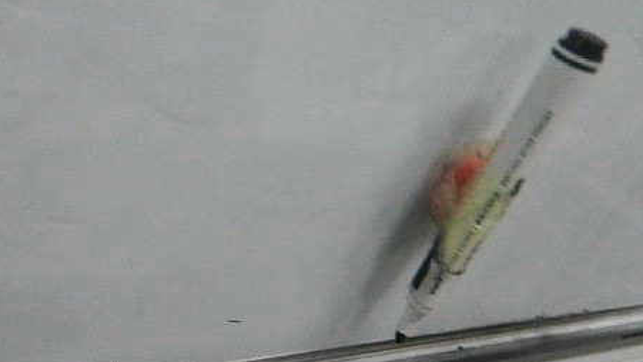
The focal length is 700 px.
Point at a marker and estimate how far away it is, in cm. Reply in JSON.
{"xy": [576, 57], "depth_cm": 21.5}
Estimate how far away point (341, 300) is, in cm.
27.9
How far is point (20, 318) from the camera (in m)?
0.217
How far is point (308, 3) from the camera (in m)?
0.188
